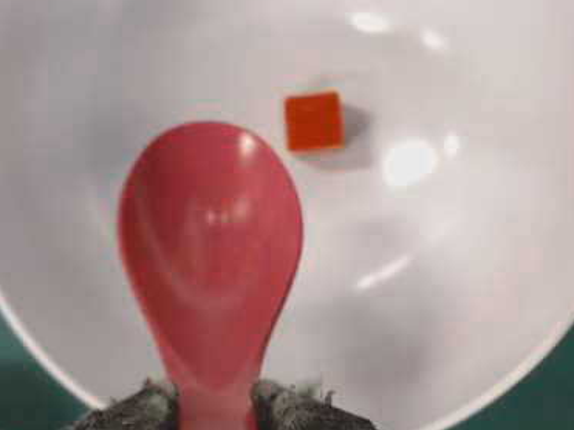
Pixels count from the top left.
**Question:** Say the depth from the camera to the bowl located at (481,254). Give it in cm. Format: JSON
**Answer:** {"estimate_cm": 24.7}

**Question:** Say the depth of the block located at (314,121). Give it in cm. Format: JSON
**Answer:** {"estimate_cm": 26.5}

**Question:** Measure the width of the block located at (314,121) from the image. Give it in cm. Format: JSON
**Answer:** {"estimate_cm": 1.5}

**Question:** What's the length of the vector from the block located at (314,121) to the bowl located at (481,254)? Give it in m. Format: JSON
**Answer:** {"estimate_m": 0.056}

